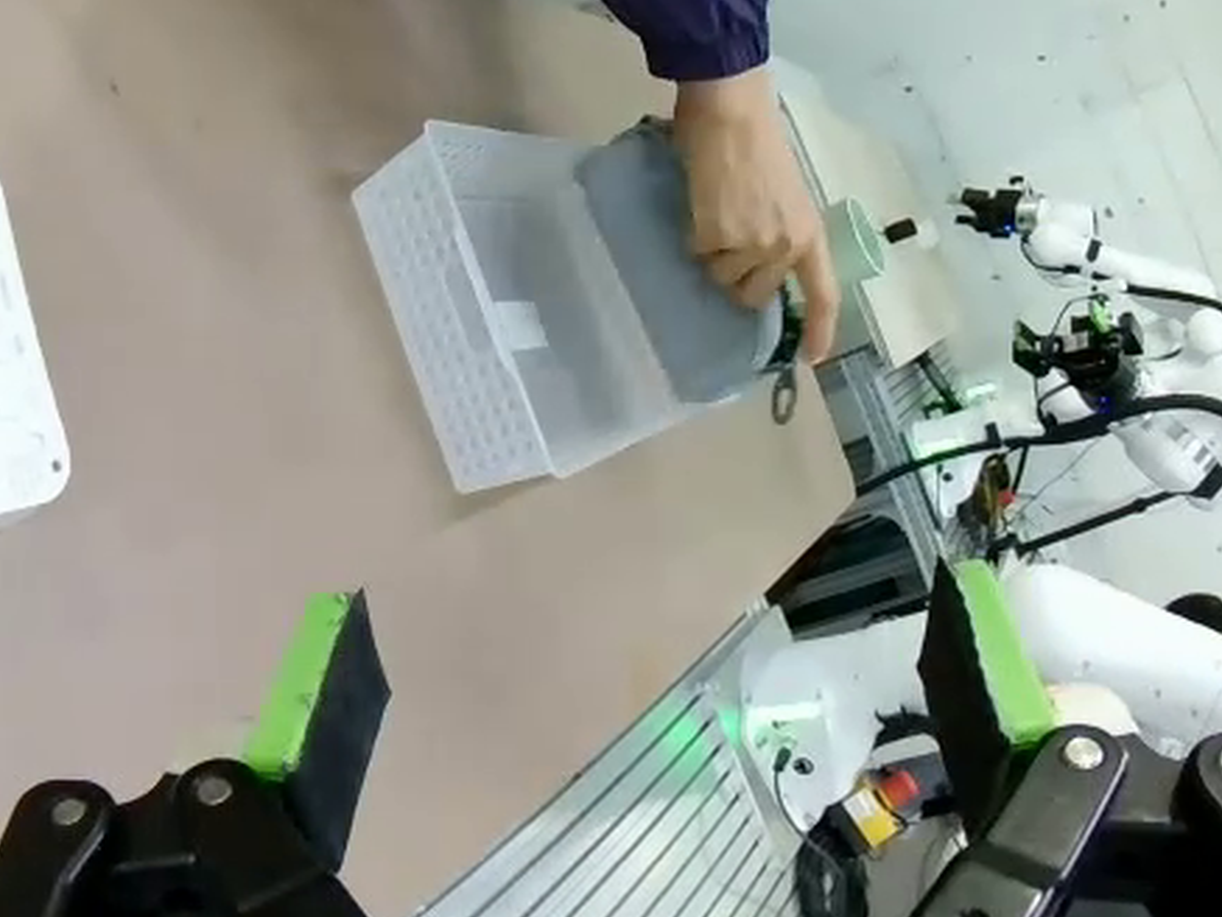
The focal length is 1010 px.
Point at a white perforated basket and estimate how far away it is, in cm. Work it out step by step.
Pixel: (457, 236)
Endpoints: (448, 123), (579, 468)
Apparent size = sqrt((579 - 448)**2 + (468 - 123)**2) = 369 px
True size ~ 21.7 cm
Distance from the camera = focal length * true size / apparent size = 1010 * 21.7 / 369 = 59.4 cm
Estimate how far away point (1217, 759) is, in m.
0.086
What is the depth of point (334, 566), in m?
0.487
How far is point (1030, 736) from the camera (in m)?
0.098
